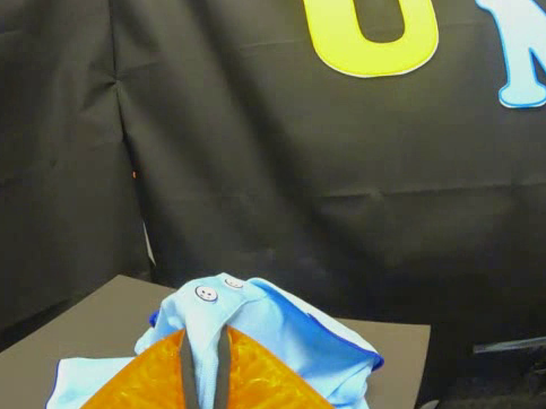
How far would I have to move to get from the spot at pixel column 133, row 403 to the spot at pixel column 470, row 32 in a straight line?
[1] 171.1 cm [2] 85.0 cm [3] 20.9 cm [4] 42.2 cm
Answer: [2]
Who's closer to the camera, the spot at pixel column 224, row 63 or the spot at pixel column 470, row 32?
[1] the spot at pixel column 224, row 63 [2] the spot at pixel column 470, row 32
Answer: [2]
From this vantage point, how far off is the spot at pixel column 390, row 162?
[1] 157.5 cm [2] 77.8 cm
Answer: [2]
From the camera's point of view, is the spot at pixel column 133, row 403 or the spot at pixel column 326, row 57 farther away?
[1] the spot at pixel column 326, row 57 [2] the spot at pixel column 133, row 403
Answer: [1]
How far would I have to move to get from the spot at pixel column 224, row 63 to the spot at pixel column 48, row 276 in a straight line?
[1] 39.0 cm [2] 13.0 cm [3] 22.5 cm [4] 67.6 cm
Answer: [4]
